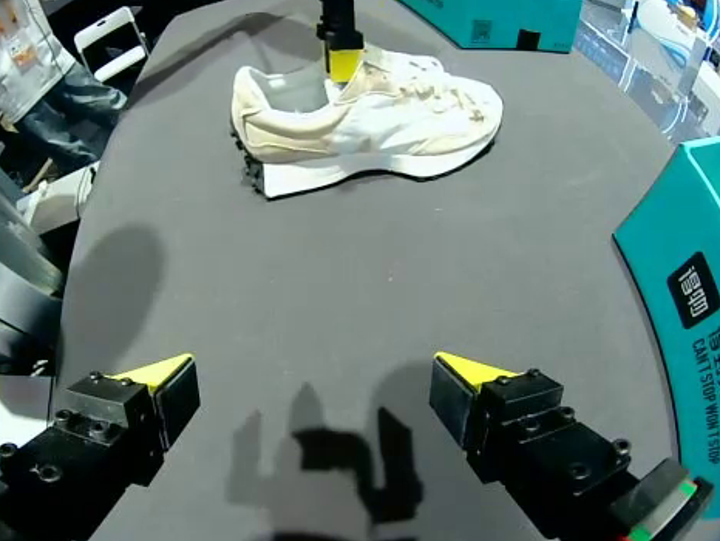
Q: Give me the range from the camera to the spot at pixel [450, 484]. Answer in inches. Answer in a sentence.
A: The range from the camera to the spot at pixel [450, 484] is 7.7 inches.
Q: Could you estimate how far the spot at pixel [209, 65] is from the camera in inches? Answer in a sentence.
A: The spot at pixel [209, 65] is at a depth of 18.1 inches.
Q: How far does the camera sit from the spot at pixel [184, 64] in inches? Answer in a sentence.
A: The z-distance from the camera to the spot at pixel [184, 64] is 18.8 inches.
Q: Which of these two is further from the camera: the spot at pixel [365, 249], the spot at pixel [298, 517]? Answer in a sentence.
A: Between the spot at pixel [365, 249] and the spot at pixel [298, 517], the one lying at greater depth is the spot at pixel [365, 249].
